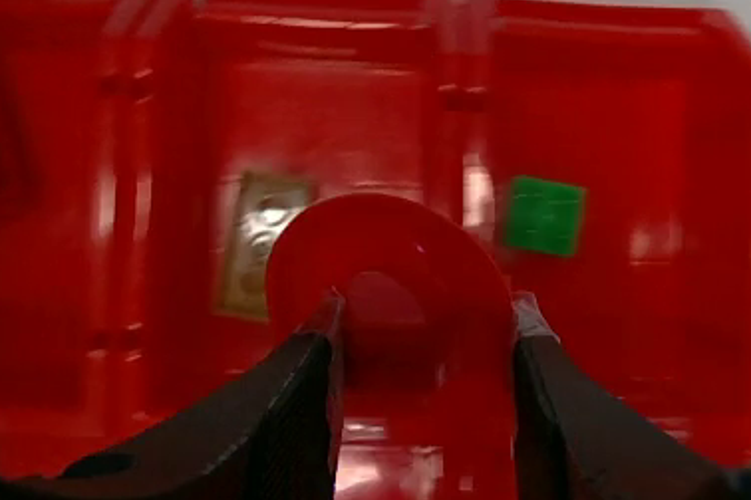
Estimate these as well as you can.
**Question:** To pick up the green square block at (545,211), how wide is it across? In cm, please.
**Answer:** 3.2

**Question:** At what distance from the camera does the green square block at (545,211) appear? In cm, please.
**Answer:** 34.5

